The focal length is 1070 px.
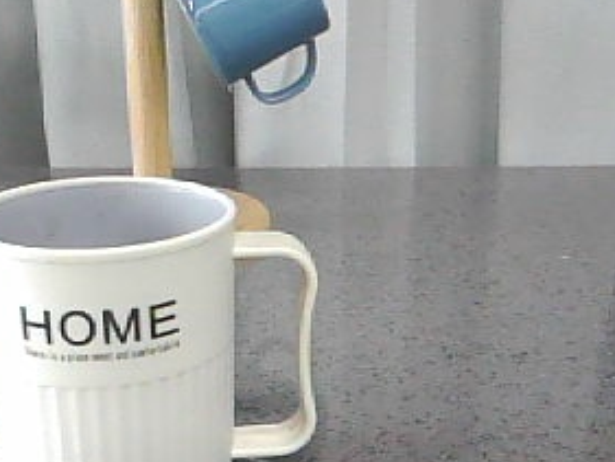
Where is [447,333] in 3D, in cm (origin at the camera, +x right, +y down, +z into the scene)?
(6.1, 4.4, 46.0)

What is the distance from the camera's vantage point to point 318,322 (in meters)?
0.474

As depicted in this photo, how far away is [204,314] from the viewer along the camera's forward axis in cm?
31.3

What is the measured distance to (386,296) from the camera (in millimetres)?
501

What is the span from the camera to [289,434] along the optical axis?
363 mm

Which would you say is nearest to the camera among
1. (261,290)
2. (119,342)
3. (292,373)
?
(119,342)

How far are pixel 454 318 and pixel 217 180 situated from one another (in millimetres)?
270

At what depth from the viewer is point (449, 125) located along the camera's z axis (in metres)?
0.729

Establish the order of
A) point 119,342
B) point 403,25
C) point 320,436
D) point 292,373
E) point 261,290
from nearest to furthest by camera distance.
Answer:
point 119,342, point 320,436, point 292,373, point 261,290, point 403,25

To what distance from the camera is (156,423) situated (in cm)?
31.4

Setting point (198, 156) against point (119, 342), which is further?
point (198, 156)

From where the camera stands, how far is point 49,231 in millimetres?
356

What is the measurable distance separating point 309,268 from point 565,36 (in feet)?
1.373

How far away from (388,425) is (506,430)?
0.042 meters

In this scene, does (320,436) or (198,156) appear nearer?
(320,436)

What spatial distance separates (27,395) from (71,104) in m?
0.456

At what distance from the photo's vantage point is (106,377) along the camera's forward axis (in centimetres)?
30.5

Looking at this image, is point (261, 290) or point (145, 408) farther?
point (261, 290)

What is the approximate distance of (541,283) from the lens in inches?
20.24

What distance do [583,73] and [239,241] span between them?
435mm

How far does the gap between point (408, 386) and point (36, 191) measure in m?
0.160

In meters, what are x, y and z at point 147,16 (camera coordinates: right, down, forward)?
(-0.081, -0.108, 0.555)

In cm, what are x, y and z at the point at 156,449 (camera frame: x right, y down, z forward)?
(-4.5, 6.5, 31.6)
